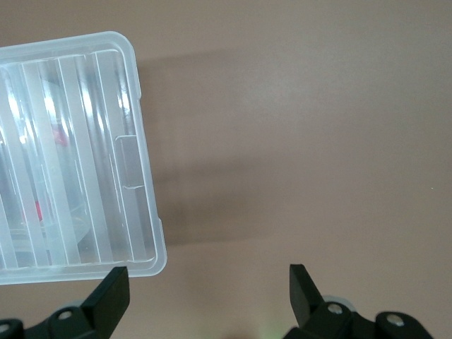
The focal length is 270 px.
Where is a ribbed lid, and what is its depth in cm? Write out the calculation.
Location: (78, 155)
Edges: (69, 37), (84, 279)
Size in pixels = √((84 − 69)² + (279 − 37)²) = 242 px
True size ≈ 40.3 cm
Depth = focal length × true size / size in pixels = 270 × 40.3 / 242 = 45.0 cm
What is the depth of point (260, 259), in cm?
63.7
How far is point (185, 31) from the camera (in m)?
0.561
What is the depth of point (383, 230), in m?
0.603
